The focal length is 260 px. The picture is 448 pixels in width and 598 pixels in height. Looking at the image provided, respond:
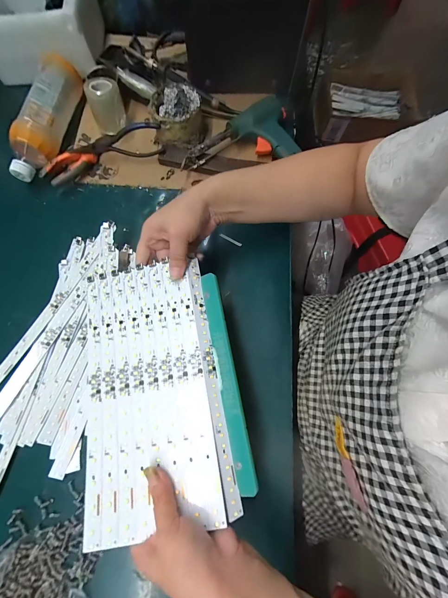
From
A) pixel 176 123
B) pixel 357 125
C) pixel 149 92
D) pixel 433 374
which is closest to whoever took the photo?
pixel 433 374

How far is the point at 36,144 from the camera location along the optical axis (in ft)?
1.345

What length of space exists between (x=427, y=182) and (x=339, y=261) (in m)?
0.635

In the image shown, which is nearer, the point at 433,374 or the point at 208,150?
the point at 433,374

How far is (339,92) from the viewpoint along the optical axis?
100.0cm

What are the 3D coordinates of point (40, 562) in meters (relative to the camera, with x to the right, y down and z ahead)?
(-0.209, 0.299, 0.293)

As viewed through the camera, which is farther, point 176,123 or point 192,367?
point 176,123

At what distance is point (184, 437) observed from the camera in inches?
10.52

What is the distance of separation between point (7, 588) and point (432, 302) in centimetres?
50.9

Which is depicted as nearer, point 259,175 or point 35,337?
point 259,175

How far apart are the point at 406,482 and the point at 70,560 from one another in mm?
370

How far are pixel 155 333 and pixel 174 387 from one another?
0.066 m

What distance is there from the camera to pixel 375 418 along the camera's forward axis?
0.622 ft

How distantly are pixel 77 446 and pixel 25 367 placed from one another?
12.9 cm

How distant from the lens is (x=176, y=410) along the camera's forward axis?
0.911 feet

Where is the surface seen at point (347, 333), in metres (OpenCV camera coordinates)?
(0.117, 0.033, 0.246)

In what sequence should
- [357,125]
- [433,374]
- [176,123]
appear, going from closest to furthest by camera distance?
[433,374] < [176,123] < [357,125]

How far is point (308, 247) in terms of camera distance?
753 millimetres

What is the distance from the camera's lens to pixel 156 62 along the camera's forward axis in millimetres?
446

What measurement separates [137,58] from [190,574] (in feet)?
2.237

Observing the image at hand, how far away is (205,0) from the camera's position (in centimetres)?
37.3

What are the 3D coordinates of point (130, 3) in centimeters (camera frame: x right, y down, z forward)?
(-18.4, -57.7, 50.4)

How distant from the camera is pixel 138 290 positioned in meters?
0.325
